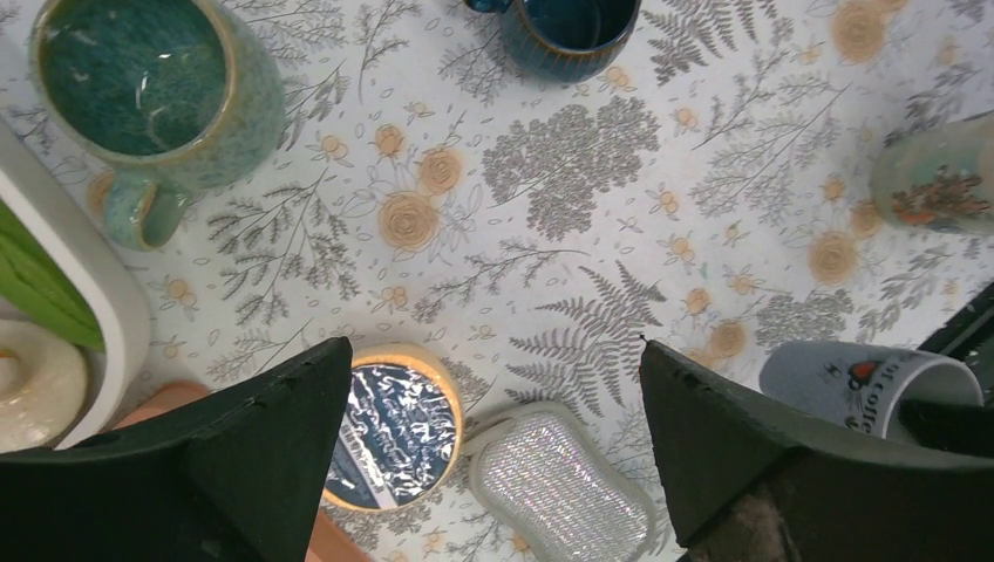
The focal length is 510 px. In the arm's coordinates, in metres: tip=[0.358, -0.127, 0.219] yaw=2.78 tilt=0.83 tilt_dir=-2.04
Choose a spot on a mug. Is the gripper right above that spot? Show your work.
Mug: pixel (156, 76)
Spot straight below the gripper: (459, 299)
Error right in the image ≈ -0.188 m
Error up in the image ≈ 0.138 m
Image right, in the arm's axes = (cos(yaw), sin(yaw)) = (cos(2.78), sin(2.78)) = (-0.935, 0.354)
Image up, in the arm's axes = (-sin(yaw), cos(yaw)) = (-0.354, -0.935)
Move = error right × image right + error up × image up = -0.188 × (-0.935, 0.354) + 0.138 × (-0.354, -0.935) = (0.127, -0.196) m
New position = tip + move = (0.358, -0.127) + (0.127, -0.196) = (0.485, -0.323) m
Length of the move = √(0.127² + (-0.196)²) = 0.234 m
Lined up (within 0.02 m)? 0.234 ≥ 0.02, so no
